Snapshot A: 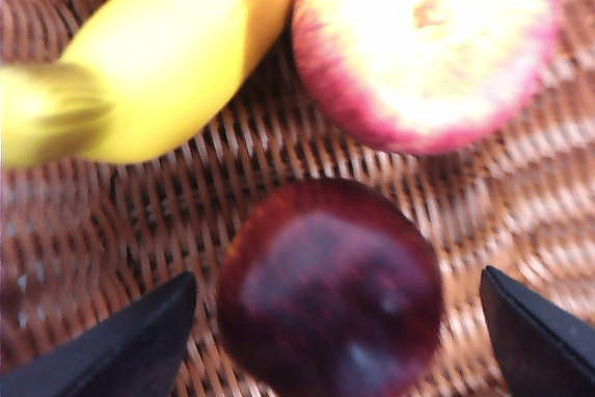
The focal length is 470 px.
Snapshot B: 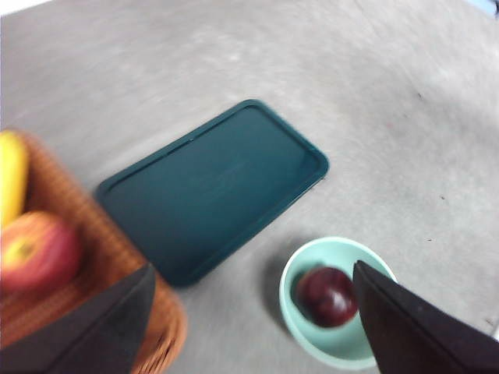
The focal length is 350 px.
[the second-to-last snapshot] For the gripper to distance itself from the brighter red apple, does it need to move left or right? left
